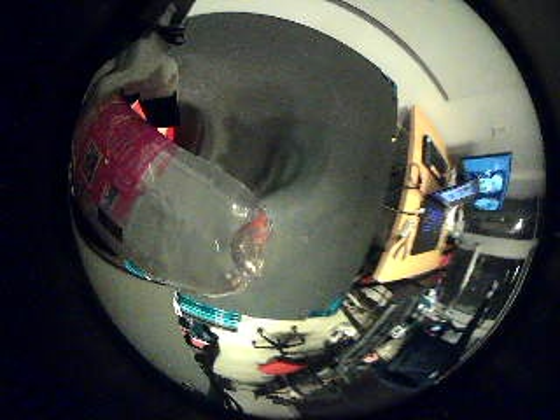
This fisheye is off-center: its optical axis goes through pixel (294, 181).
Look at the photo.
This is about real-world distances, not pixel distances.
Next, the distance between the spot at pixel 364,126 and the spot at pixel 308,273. That's roughly 36.8cm.
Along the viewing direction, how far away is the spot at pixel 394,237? About 35.8cm from the camera.
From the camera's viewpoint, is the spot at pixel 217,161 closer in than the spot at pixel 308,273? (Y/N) Y
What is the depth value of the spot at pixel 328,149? About 27.3cm.
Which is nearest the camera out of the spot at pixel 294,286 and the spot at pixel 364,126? Looks like the spot at pixel 294,286.
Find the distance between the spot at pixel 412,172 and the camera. It's about 38.3cm away.
